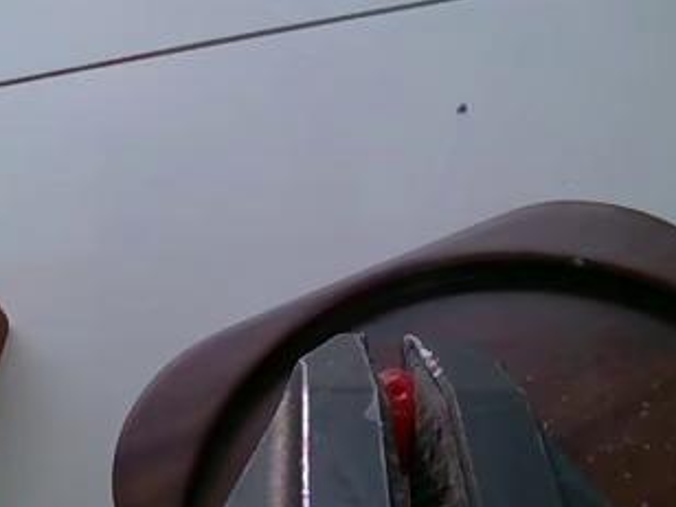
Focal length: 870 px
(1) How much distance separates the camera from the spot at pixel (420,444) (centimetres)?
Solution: The depth is 8.1 cm.
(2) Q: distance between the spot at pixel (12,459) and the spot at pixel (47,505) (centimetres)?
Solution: ~1.1 cm
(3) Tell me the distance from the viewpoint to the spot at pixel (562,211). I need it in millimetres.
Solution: About 145 mm.
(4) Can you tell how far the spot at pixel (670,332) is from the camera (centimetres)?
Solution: The depth is 13.3 cm.
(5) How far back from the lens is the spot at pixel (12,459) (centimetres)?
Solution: Estimated at 13.0 cm.
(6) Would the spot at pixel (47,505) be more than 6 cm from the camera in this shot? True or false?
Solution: true
